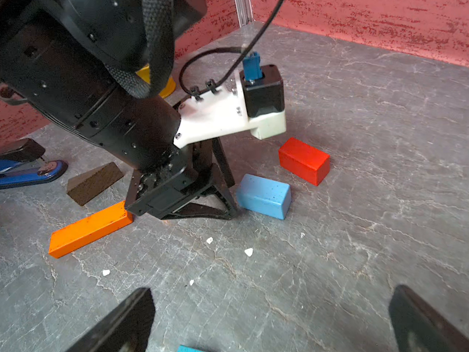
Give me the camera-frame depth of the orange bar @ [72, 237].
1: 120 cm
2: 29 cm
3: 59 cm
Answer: 2
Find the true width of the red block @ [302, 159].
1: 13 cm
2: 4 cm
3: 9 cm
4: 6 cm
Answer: 2
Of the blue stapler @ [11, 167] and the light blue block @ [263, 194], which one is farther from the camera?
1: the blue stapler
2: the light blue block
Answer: 1
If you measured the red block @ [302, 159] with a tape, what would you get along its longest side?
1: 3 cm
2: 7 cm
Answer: 2
